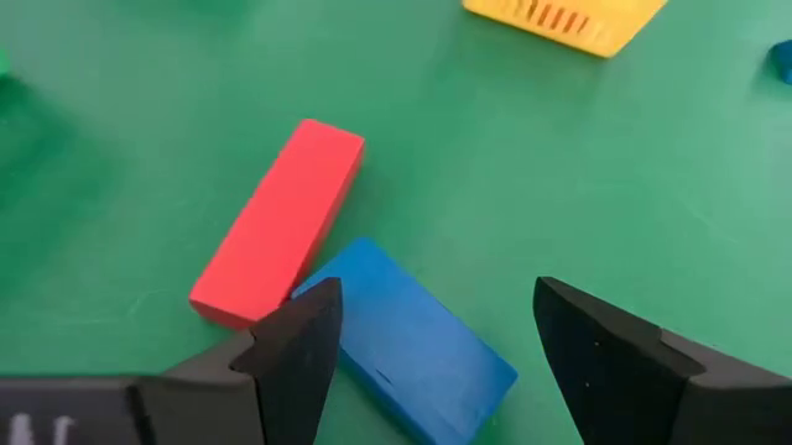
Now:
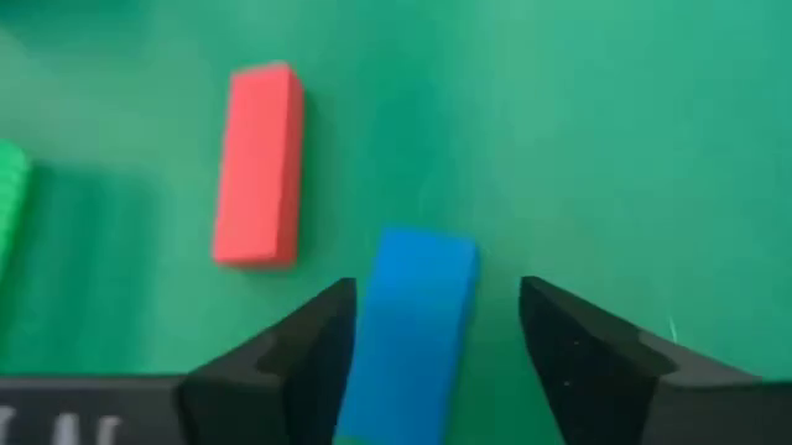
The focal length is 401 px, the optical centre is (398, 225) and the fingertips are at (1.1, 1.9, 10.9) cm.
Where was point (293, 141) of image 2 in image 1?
[336, 205]
